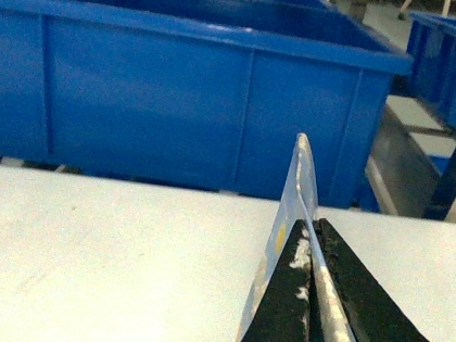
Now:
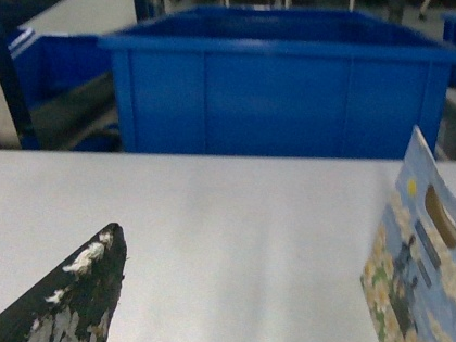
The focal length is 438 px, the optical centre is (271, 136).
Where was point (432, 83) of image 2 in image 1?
[362, 94]
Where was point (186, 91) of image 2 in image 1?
[18, 67]
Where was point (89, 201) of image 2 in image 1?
out of view
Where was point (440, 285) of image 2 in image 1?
out of view
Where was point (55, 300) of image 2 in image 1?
on the gripper
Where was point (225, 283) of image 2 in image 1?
out of view
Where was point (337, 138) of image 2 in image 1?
[228, 155]
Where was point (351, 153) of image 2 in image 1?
[246, 177]
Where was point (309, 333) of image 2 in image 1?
out of view
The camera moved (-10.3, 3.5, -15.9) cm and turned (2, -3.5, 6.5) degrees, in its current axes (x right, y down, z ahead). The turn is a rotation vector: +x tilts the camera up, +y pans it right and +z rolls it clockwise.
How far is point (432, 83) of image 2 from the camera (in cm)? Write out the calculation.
In image 1: (362, 94)
Lens distortion: small
Without the rotation = (362, 94) rotated by (-2, 3.5, -6.5) degrees = (385, 97)
Disparity in x = 385 - 432 = -47 px
Pixels from centre = 385 - 271 = 114 px
Depth = (focal length · move right - pixels from centre · move ahead) / disparity = (438 · (-10.3) - 114 · (-15.9)) / (-47) = (-4511.4 - (-1812.6)) / (-47) = -2698.8 / (-47) = 57.4 cm
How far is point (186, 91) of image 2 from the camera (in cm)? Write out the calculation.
In image 1: (18, 67)
Lens distortion: small
Without the rotation = (18, 67) rotated by (-2, 3.5, -6.5) degrees = (48, 111)
Disparity in x = 48 - 186 = -138 px
Pixels from centre = 48 - 271 = -223 px
Depth = (focal length · move right - pixels from centre · move ahead) / disparity = (438 · (-10.3) - (-223) · (-15.9)) / (-138) = (-4511.4 - 3545.7) / (-138) = -8057.1 / (-138) = 58.4 cm
